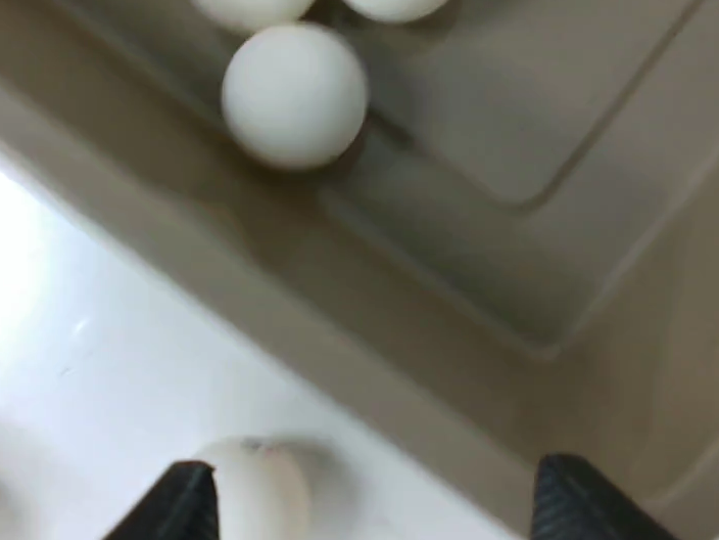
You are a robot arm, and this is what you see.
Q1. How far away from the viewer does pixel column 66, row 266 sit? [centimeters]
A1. 28.7

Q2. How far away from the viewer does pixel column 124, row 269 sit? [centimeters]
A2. 28.6

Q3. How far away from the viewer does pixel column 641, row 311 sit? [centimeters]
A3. 25.6

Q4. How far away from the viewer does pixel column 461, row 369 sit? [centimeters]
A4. 22.7

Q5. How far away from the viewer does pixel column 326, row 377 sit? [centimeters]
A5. 19.0

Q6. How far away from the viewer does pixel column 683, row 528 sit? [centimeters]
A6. 18.7

